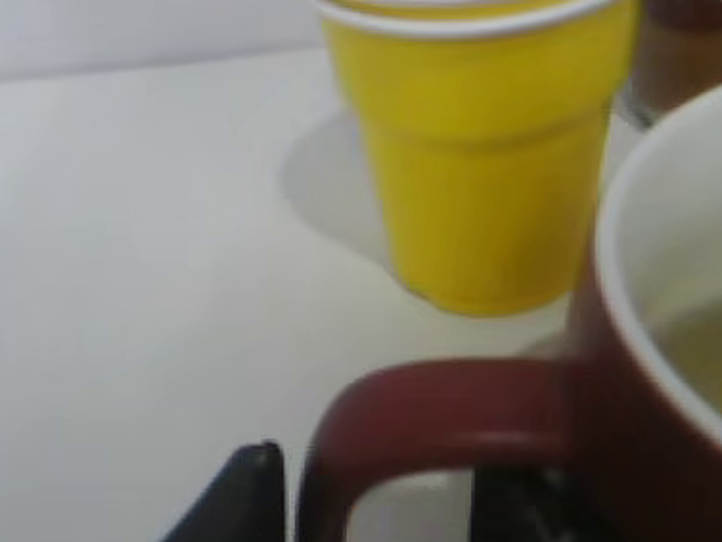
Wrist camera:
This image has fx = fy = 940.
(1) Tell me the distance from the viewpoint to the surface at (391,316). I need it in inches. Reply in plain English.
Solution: The distance from the camera to the surface at (391,316) is 9 inches.
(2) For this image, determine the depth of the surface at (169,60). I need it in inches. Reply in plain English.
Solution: From where the picture was taken, the surface at (169,60) is about 13 inches away.
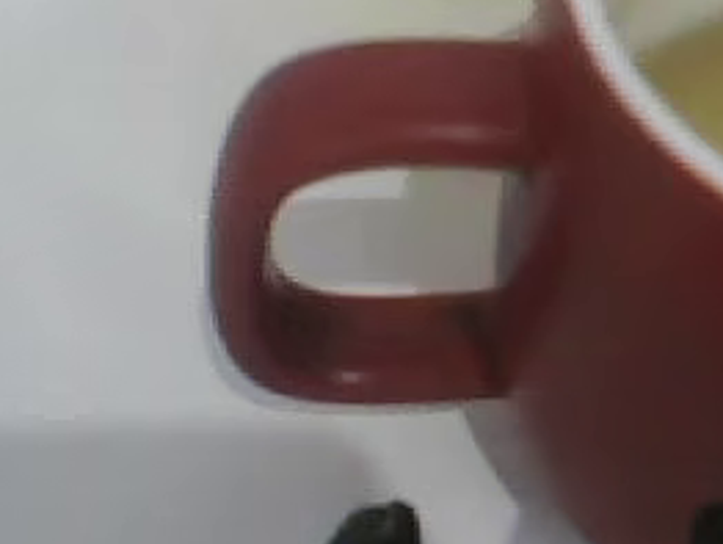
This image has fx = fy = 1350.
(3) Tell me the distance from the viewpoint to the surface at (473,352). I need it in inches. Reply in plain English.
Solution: The distance from the camera to the surface at (473,352) is 7 inches.
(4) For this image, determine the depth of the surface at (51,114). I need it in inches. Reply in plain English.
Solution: From where the picture was taken, the surface at (51,114) is about 9 inches away.
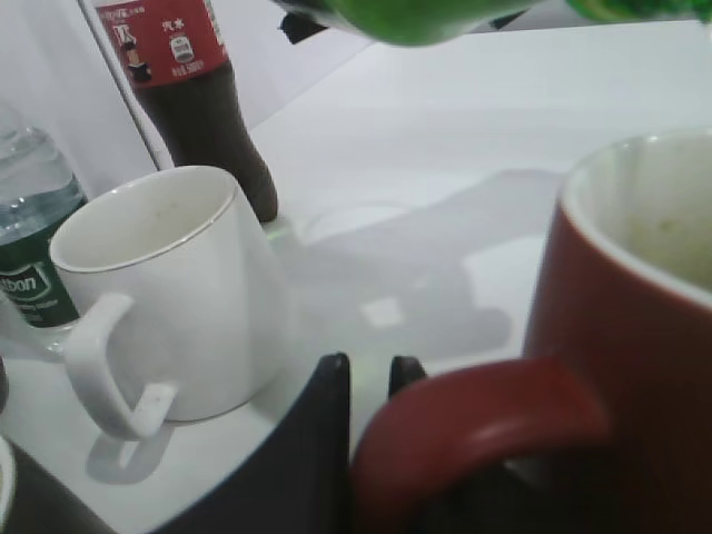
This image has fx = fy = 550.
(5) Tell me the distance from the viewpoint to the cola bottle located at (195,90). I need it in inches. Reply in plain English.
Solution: The distance from the camera to the cola bottle located at (195,90) is 13 inches.
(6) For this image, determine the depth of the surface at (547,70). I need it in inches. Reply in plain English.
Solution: From where the picture was taken, the surface at (547,70) is about 20 inches away.
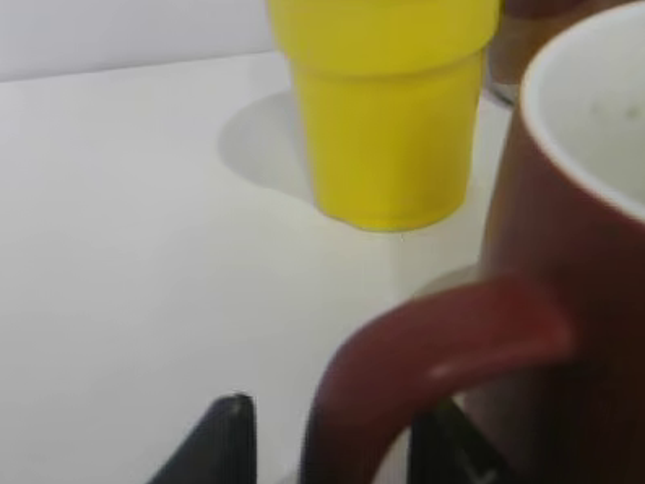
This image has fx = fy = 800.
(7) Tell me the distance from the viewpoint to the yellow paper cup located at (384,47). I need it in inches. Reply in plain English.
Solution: The distance from the camera to the yellow paper cup located at (384,47) is 7 inches.
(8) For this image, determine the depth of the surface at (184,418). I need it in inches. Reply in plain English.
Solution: From where the picture was taken, the surface at (184,418) is about 7 inches away.
